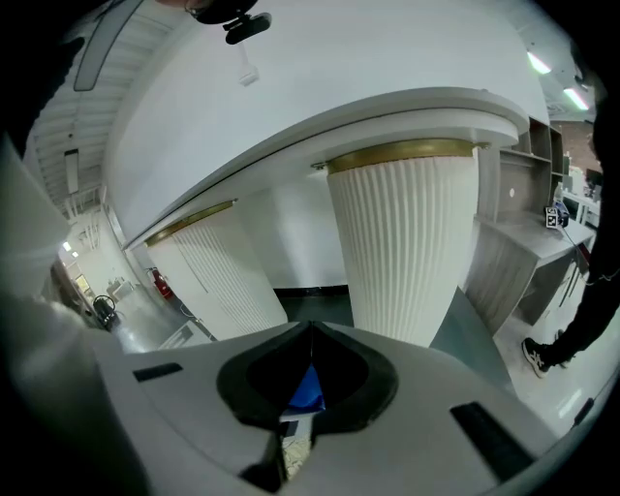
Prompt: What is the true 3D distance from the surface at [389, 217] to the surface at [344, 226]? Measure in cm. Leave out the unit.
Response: 9.6

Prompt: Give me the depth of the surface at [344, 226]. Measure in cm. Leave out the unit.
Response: 26.4

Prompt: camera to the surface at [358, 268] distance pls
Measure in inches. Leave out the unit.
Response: 10.7

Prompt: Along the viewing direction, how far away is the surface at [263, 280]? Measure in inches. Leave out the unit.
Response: 26.7

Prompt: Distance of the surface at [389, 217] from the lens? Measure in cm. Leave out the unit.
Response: 17.8

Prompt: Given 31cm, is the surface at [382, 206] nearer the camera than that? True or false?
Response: true

